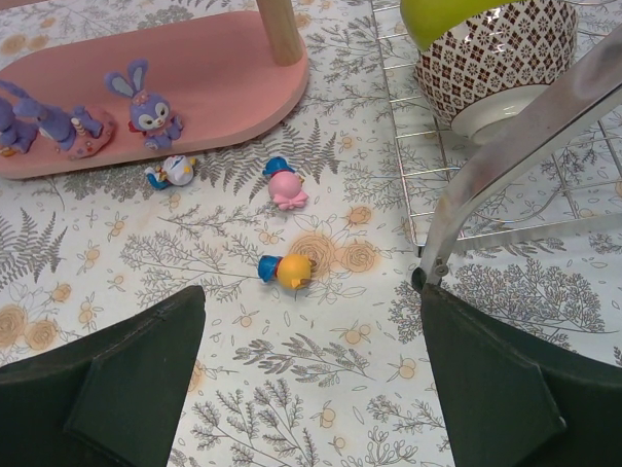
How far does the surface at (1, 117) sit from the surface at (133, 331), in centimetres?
About 41.0 centimetres
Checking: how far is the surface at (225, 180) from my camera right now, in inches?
About 15.7 inches
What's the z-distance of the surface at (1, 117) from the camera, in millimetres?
About 389 millimetres
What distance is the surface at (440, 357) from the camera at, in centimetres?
About 12.3 centimetres
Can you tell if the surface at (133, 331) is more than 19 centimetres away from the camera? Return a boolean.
False
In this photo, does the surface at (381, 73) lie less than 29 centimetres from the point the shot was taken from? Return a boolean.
False
